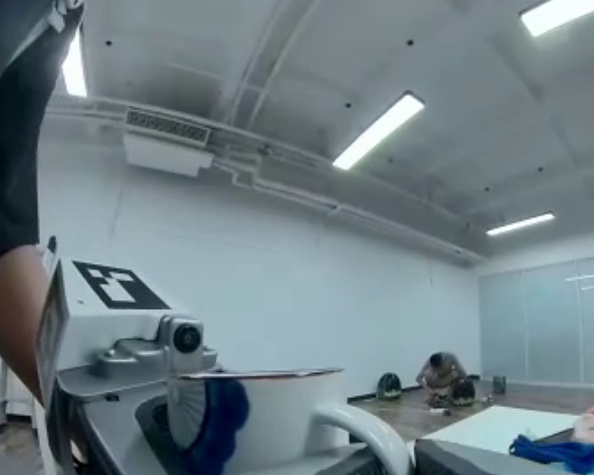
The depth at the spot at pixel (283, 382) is 0.09 m.
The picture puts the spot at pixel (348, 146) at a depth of 2.87 m.
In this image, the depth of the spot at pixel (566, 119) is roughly 2.37 m.
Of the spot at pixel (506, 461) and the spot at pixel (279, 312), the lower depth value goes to the spot at pixel (506, 461).
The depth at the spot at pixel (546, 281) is 3.58 m.
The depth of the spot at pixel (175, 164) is 3.52 m.
